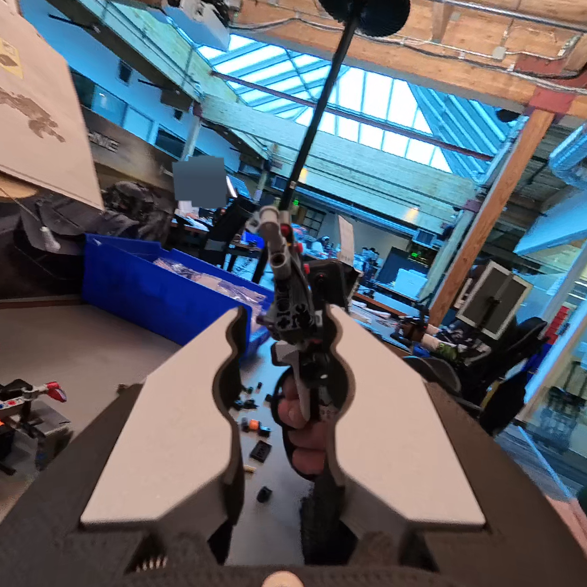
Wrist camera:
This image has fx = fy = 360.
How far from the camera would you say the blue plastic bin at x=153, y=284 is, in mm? 534 millimetres or so.
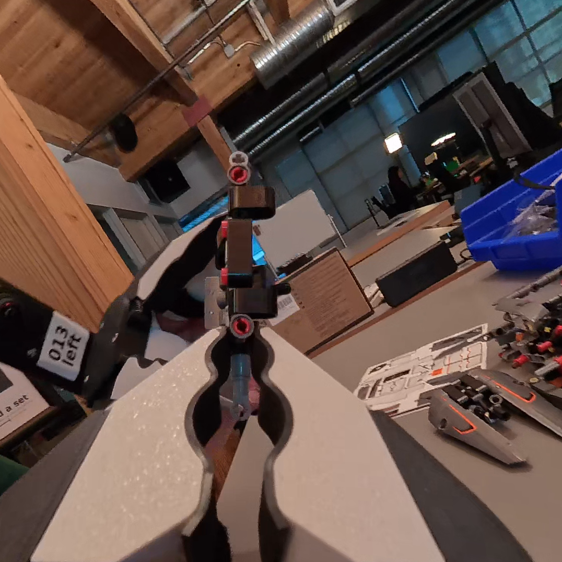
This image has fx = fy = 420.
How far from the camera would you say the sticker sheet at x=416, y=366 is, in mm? 489 millimetres or so.
